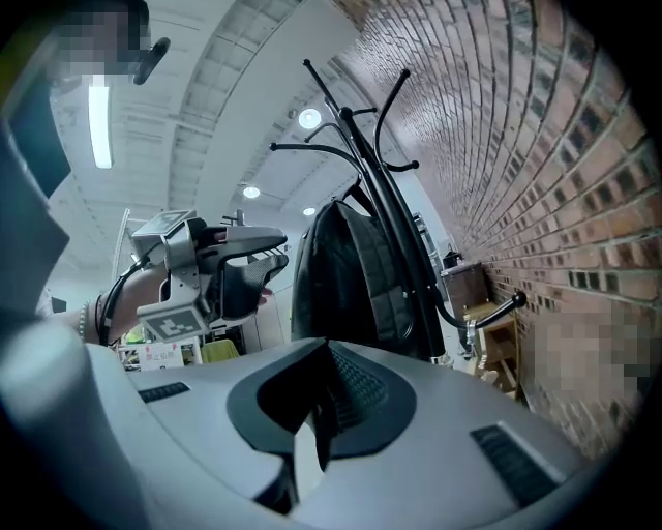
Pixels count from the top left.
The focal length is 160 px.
If you stretched a string from the point at (x=204, y=297) straight to the point at (x=356, y=252), how long would it be (inches)? Round it. Say it as you would aloud.
=> eight inches
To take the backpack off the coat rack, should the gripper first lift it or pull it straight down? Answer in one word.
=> Lift
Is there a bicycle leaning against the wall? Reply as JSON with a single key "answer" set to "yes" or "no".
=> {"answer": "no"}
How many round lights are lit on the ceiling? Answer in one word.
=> Three
